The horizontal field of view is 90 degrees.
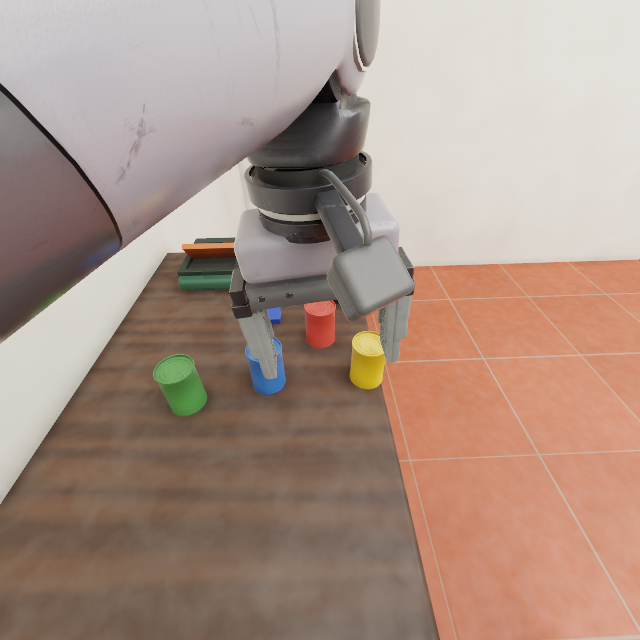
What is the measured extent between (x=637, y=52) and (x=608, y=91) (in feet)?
0.53

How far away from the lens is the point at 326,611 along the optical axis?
0.32 metres

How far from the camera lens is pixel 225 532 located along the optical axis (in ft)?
1.22

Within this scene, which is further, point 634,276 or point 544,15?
point 634,276

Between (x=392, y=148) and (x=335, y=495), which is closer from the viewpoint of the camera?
(x=335, y=495)

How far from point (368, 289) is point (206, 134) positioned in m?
0.07

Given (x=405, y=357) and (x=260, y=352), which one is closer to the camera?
(x=260, y=352)

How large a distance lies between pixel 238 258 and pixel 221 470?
34.9cm

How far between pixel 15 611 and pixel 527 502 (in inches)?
52.52

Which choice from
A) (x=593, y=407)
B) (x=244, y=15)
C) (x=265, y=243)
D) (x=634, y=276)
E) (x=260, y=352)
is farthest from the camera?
(x=634, y=276)

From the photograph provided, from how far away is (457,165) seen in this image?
185.6 cm

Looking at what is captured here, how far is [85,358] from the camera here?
0.55 meters

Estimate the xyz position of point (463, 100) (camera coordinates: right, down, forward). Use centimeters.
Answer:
(74.3, -113.7, 165.1)

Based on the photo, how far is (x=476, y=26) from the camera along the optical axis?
57.73 inches

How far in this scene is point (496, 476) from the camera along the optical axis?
1.17 m

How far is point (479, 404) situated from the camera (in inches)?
55.37

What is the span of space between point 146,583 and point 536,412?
1.53 meters

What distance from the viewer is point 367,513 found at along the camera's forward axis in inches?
15.11

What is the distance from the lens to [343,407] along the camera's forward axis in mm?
497

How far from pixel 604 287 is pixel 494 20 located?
167.5 centimetres

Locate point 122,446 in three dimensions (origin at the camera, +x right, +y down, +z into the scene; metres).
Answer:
(-0.281, 0.180, 0.453)

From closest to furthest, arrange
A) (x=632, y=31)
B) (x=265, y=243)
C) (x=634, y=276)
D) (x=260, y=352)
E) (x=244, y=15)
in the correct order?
(x=244, y=15) < (x=265, y=243) < (x=260, y=352) < (x=632, y=31) < (x=634, y=276)

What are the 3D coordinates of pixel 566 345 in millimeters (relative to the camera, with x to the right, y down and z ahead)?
(1295, 134, 1674)
